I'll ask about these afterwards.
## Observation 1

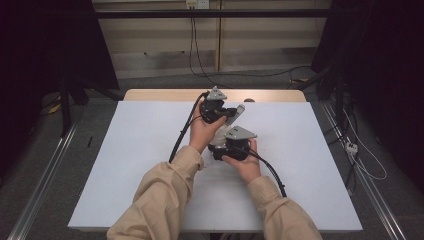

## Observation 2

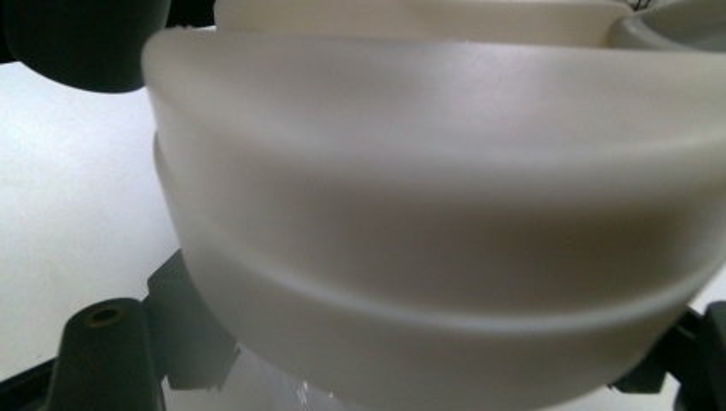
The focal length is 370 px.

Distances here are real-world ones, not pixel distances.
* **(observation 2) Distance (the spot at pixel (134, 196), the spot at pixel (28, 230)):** 0.046m.
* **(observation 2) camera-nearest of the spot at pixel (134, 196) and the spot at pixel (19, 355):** The spot at pixel (19, 355).
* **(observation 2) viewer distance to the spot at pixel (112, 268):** 0.160m.
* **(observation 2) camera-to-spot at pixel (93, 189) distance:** 0.199m.
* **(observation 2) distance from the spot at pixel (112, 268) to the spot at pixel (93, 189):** 0.065m.
